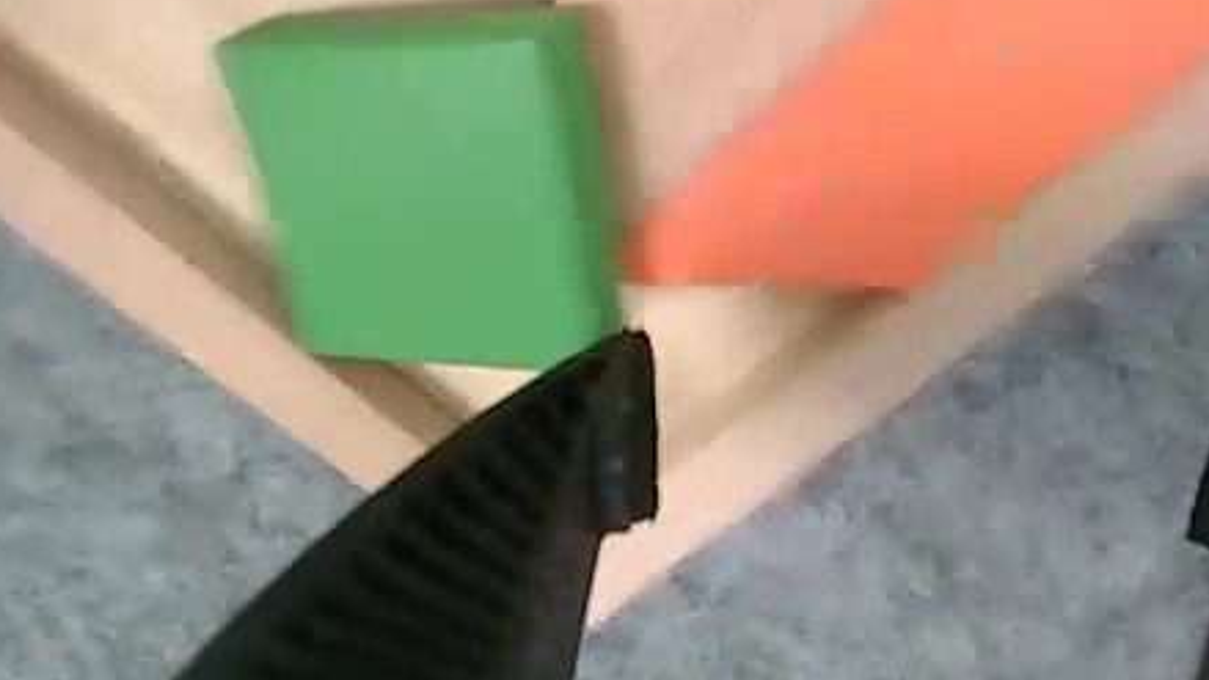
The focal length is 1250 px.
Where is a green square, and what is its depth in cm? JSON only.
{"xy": [419, 180], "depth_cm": 12.7}
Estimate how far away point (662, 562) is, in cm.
15.5
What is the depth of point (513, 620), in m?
0.091
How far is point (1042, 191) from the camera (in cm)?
13.4
